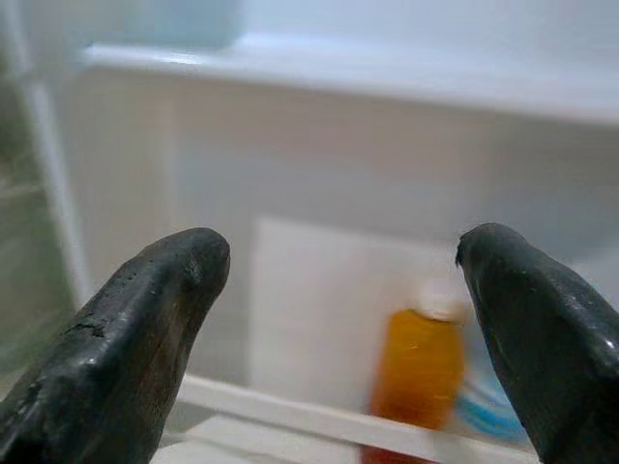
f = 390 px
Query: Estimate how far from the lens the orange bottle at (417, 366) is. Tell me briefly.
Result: In camera coordinates, the orange bottle at (417, 366) has a depth of 9.5 in.
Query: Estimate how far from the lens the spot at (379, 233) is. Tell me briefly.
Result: In camera coordinates, the spot at (379, 233) has a depth of 9.7 in.
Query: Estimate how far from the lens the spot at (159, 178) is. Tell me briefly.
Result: In camera coordinates, the spot at (159, 178) has a depth of 10.2 in.
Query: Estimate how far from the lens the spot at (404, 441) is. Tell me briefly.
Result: In camera coordinates, the spot at (404, 441) has a depth of 9.8 in.
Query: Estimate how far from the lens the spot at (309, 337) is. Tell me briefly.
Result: In camera coordinates, the spot at (309, 337) has a depth of 12.0 in.
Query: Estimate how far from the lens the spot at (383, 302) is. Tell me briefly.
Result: In camera coordinates, the spot at (383, 302) has a depth of 10.5 in.
